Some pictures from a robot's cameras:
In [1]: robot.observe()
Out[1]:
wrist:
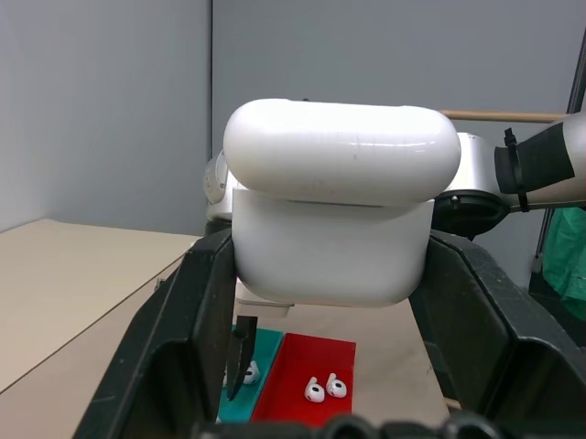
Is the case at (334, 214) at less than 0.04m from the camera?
no
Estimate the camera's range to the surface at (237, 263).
Roughly 0.092m.
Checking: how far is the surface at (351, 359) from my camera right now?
About 0.349m.
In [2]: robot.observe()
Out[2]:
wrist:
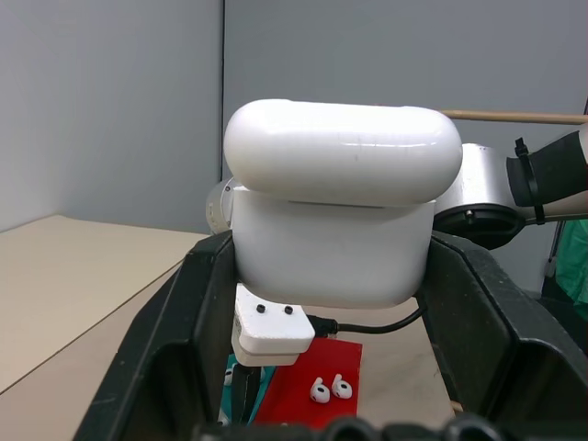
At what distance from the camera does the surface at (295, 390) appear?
About 0.327m from the camera.
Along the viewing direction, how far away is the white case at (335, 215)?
0.085m, roughly.
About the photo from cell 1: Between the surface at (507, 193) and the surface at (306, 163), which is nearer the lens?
the surface at (306, 163)
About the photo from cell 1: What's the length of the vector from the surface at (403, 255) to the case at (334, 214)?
Straight line: 0.020m.
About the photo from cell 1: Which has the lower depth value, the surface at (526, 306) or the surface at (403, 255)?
Looks like the surface at (526, 306).
